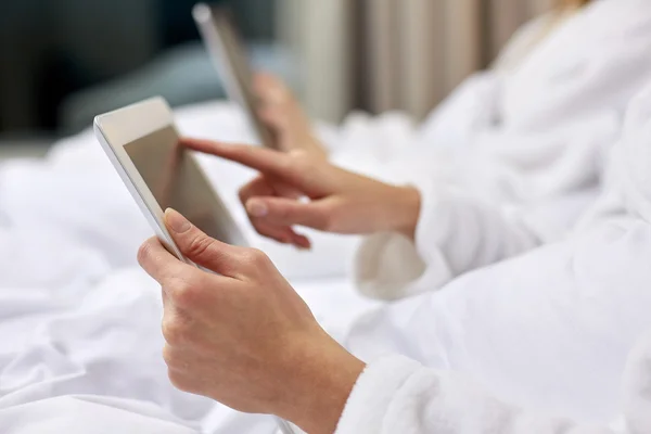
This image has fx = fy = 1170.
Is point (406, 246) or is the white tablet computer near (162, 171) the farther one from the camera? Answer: point (406, 246)
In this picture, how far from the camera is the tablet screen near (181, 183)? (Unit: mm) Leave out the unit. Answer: 1099
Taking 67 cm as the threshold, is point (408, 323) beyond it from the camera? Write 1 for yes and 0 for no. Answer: 1
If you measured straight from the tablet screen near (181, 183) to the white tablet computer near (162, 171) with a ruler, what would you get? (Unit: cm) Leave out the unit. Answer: 3.9
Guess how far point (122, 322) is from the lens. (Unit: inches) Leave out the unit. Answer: 43.5
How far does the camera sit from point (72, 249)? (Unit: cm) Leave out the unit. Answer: 133.5
